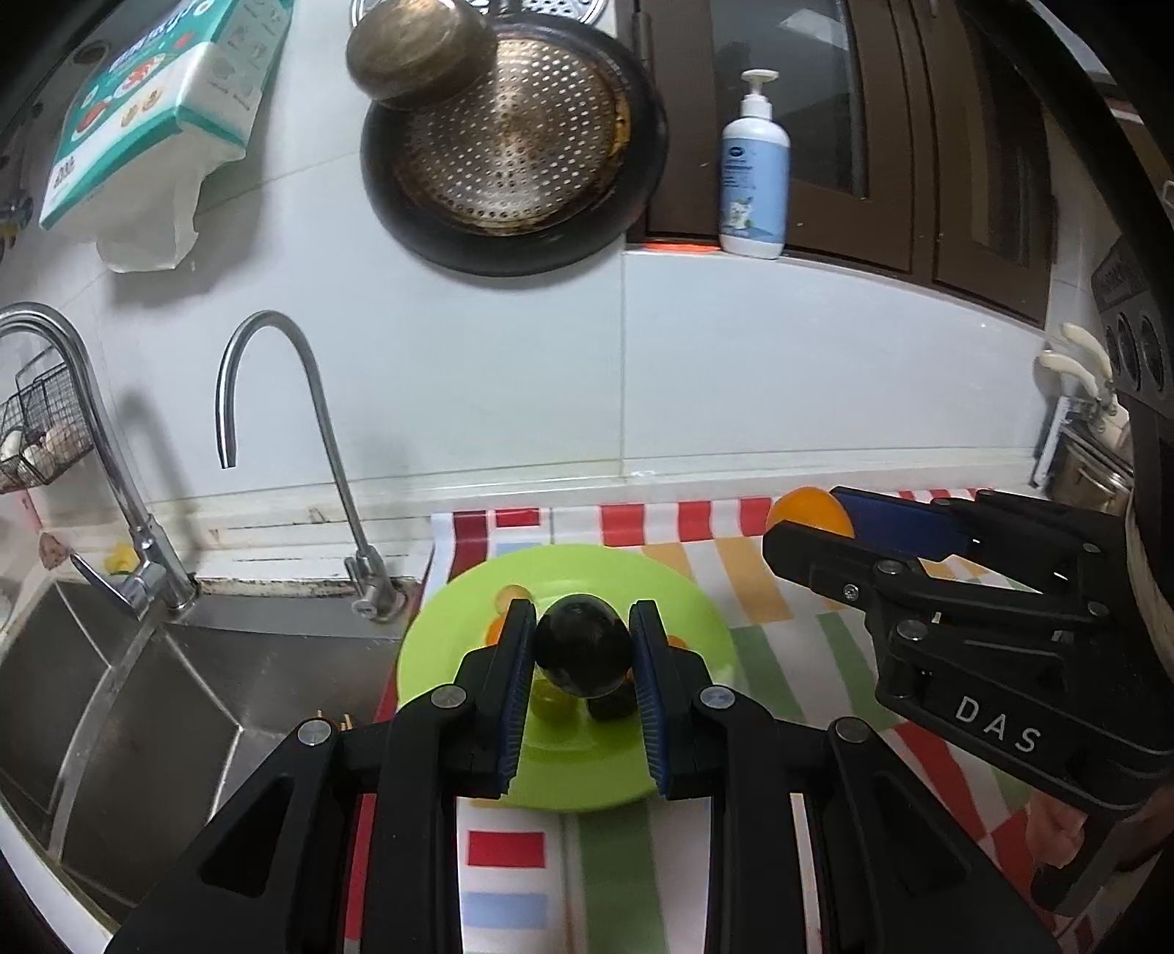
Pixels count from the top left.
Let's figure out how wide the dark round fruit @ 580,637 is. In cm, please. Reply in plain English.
roughly 2.4 cm

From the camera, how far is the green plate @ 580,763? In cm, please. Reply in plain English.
Around 22.0 cm.

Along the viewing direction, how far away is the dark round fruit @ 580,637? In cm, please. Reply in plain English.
The camera is 10.7 cm from the dark round fruit @ 580,637.

